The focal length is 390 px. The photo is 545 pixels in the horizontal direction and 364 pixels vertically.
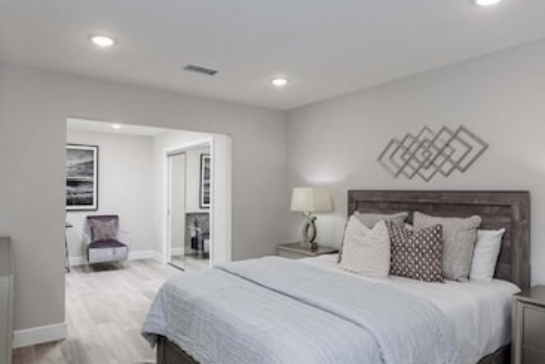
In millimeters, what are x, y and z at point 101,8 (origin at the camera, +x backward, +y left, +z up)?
(-2246, 1007, 1016)

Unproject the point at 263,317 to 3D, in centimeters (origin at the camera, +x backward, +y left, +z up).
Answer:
(-192, 5, -68)

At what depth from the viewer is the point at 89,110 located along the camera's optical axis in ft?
11.6

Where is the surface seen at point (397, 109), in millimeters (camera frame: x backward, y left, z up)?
(-3734, -1166, 683)

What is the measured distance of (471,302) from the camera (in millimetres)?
2335

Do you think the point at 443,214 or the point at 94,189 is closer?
the point at 443,214

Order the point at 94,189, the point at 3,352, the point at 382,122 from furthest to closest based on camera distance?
the point at 94,189 → the point at 382,122 → the point at 3,352

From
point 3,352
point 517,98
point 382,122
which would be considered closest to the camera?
point 3,352

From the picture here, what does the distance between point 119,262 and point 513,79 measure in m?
6.15

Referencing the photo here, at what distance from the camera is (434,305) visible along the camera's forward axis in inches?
85.1

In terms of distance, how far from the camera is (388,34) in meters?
2.69

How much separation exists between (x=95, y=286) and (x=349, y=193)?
11.9 ft

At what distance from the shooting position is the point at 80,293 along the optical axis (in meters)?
4.77

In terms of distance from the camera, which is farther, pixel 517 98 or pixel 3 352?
pixel 517 98

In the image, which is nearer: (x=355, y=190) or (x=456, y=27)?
(x=456, y=27)

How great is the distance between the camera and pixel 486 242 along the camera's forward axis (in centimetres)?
285

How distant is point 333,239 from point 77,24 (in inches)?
126

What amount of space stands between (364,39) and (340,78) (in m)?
0.91

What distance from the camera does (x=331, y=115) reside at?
4423 mm

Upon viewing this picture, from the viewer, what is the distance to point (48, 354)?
304 centimetres

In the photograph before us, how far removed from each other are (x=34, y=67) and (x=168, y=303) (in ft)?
7.74

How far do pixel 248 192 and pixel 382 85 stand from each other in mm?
1929

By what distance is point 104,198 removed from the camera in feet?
22.1
